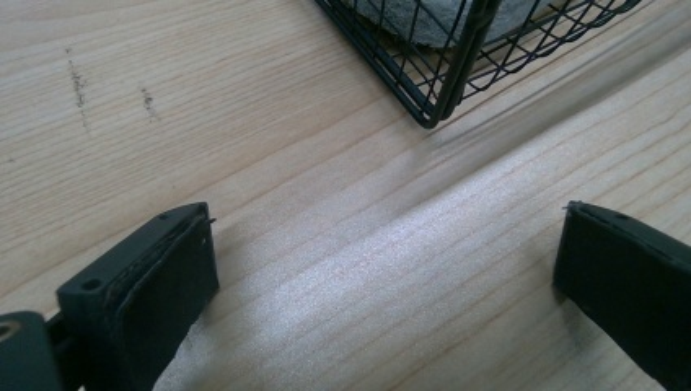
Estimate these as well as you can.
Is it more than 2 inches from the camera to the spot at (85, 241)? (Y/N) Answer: Y
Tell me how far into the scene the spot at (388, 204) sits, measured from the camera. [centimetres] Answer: 10.8 centimetres
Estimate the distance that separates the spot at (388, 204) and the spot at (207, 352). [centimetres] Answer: 6.4 centimetres
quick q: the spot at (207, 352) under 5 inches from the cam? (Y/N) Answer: Y
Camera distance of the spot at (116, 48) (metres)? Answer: 0.134 metres
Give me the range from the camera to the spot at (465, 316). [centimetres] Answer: 9.5 centimetres
